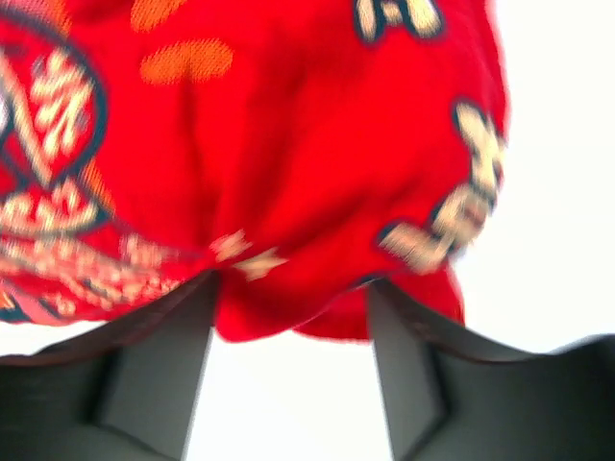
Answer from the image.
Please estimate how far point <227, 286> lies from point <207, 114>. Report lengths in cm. 6.8 cm
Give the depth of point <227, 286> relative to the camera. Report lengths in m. 0.153 m
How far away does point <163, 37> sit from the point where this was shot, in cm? 11.3 cm
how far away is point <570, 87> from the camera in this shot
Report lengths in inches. 10.0 in
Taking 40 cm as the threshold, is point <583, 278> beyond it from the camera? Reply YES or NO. NO
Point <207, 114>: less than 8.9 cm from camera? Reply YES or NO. NO
